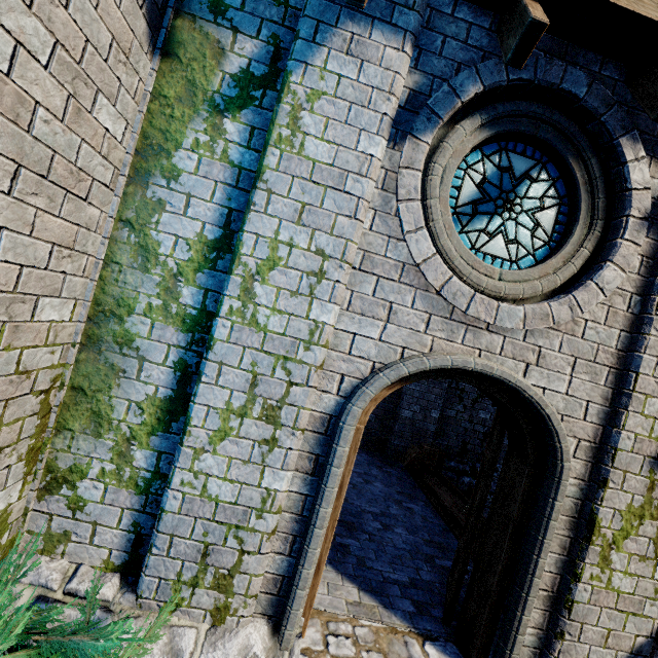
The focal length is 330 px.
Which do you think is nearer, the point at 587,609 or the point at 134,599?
the point at 134,599

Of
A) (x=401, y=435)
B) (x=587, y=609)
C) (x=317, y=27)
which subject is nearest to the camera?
(x=317, y=27)

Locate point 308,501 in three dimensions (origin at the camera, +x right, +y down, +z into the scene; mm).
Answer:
(-180, 1547, 2955)

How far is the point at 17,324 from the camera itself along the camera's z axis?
2211 mm

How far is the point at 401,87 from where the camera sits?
286cm

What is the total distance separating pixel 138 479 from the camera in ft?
9.56

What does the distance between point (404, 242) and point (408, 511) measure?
5.18 metres

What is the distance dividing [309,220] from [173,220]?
47.6 inches

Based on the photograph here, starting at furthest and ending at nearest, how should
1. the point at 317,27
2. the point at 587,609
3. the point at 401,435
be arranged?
the point at 401,435 > the point at 587,609 > the point at 317,27

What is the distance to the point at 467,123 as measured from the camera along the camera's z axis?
121 inches

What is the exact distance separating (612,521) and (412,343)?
8.37 ft

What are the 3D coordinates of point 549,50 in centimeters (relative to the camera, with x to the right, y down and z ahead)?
(205, -258, 305)

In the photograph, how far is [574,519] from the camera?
319 centimetres

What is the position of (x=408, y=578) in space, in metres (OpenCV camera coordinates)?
(1.03, 3.21, 4.24)

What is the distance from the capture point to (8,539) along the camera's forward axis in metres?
2.72

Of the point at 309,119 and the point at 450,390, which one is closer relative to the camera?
the point at 309,119

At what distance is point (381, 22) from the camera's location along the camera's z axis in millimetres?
2797

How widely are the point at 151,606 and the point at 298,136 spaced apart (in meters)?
4.12

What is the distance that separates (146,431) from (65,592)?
55.0 inches

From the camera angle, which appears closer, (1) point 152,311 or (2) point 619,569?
(1) point 152,311

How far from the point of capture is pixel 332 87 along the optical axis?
277 cm

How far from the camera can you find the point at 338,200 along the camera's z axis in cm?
280

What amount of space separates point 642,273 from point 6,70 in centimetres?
500
